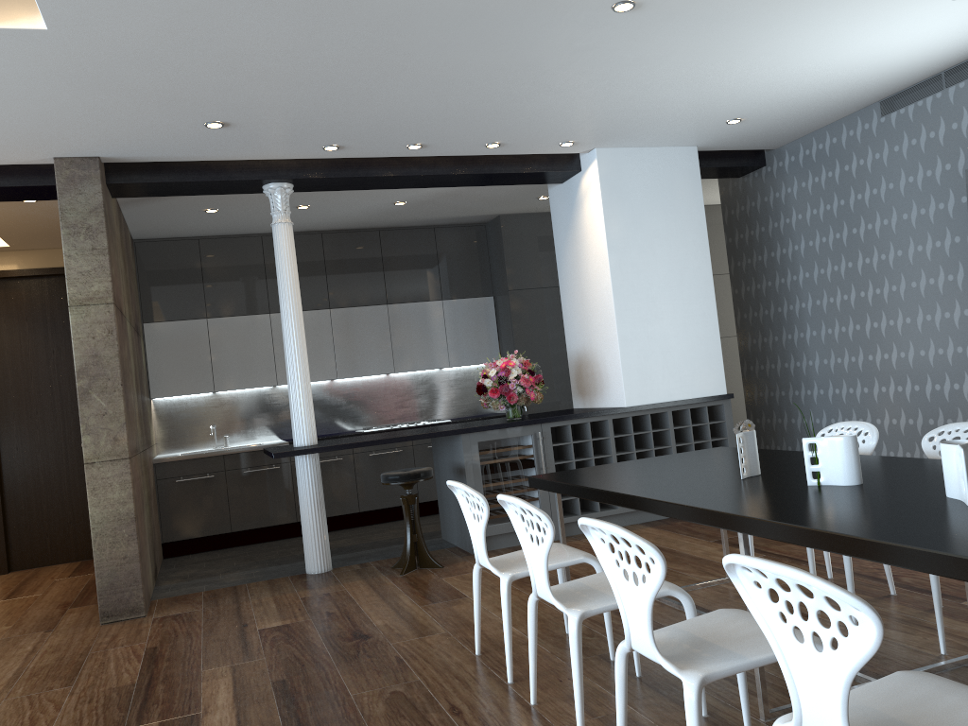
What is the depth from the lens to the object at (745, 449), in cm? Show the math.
Edges: (743, 420), (751, 476)
Actual size across the view ≈ 23.8 cm
Apparent size = √((751 - 743)² + (476 - 420)²) = 57 px
Focal length ≈ 840 px
Depth = focal length · actual size / apparent size = 840 · 23.8 / 57 = 350.7 cm
